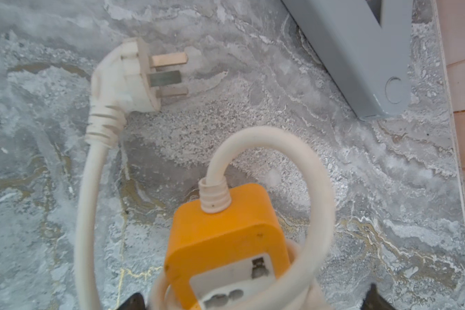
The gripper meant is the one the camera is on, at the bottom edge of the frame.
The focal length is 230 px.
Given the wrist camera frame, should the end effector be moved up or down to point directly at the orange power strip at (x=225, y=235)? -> Up
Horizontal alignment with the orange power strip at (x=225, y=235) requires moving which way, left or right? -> Left
